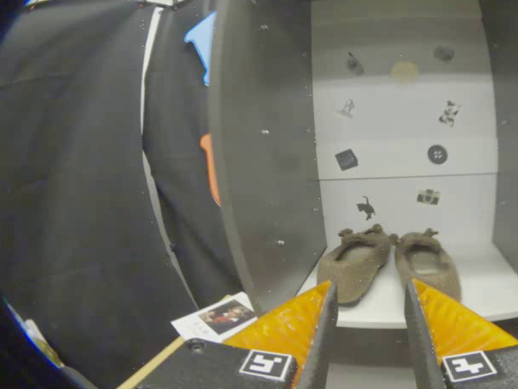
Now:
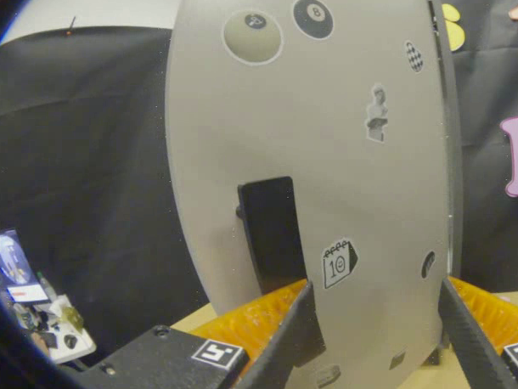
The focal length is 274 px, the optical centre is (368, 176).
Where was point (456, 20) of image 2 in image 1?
out of view
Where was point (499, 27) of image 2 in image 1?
hidden
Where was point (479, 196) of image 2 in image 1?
hidden
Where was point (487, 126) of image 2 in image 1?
hidden
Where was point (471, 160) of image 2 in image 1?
hidden
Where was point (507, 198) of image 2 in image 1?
out of view
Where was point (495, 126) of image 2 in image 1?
hidden
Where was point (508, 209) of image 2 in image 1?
out of view
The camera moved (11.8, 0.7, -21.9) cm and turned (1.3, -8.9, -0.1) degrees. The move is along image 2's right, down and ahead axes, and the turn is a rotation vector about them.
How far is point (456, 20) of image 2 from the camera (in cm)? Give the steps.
In image 1: out of view, so can't triangulate
Depth: about 87.9 cm
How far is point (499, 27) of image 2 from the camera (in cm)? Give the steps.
In image 1: hidden, so can't triangulate
Depth: about 82.1 cm
